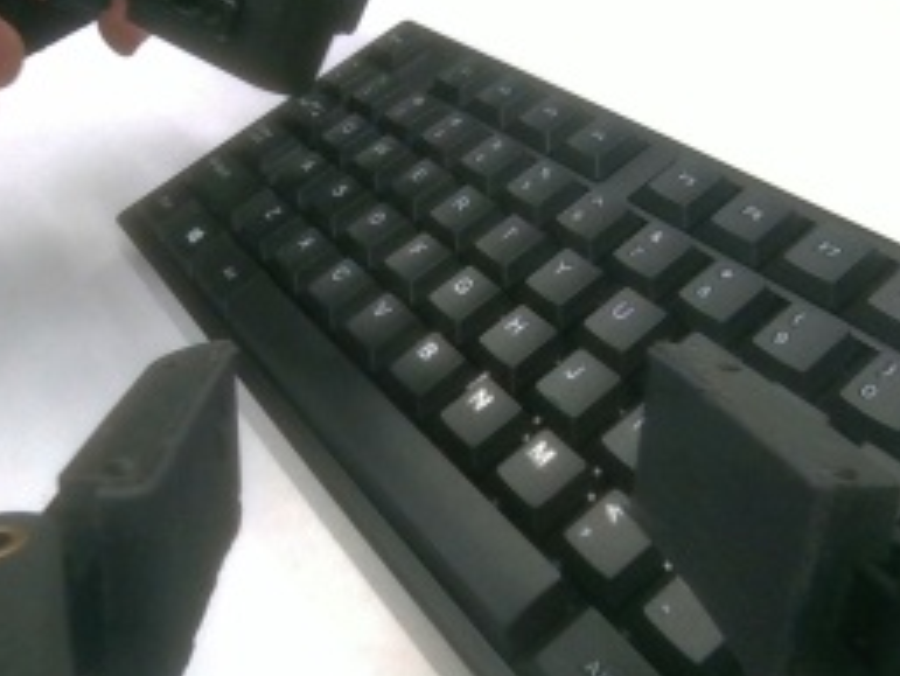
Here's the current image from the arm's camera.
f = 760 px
Tell me if the space bar is wider than 0.04 metres. Return JSON.
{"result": false}
